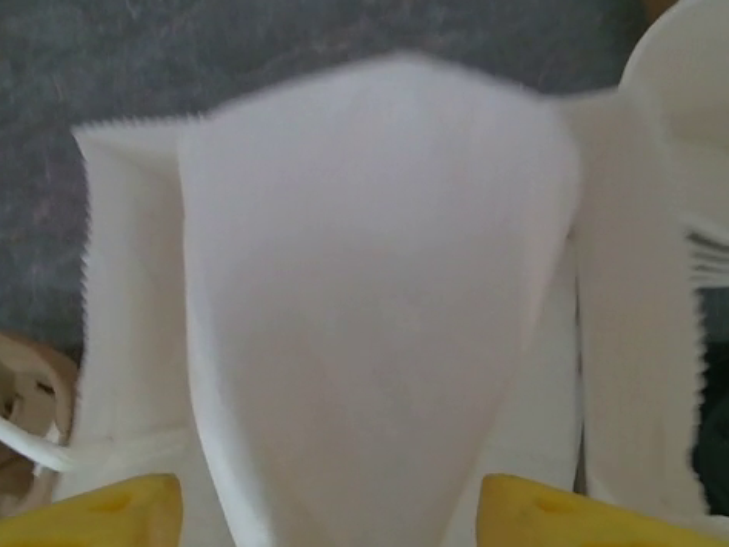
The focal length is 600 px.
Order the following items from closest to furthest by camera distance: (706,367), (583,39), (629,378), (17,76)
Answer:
(629,378), (706,367), (583,39), (17,76)

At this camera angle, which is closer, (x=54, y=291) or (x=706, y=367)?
(x=706, y=367)

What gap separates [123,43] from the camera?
0.46 m

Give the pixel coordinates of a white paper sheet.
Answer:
[354, 315]

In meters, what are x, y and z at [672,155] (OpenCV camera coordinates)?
(0.142, -0.054, 0.284)

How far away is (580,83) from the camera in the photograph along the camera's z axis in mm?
375

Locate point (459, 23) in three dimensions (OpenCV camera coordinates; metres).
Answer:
(0.062, -0.164, 0.398)

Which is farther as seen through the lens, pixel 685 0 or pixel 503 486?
pixel 685 0

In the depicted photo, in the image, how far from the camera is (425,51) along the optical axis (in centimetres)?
40.0

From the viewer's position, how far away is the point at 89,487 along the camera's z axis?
116mm

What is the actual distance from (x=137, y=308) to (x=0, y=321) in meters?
0.38

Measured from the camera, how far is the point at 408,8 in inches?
16.03

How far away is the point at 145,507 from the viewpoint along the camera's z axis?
7.6 centimetres

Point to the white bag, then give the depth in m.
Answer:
(126,318), 0.131 m

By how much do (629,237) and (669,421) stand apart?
3.3 cm

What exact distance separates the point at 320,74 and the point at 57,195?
8.71 inches

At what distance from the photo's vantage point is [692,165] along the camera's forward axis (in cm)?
28.2

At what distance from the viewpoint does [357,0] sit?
0.42 m

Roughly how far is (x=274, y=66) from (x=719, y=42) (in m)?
0.29
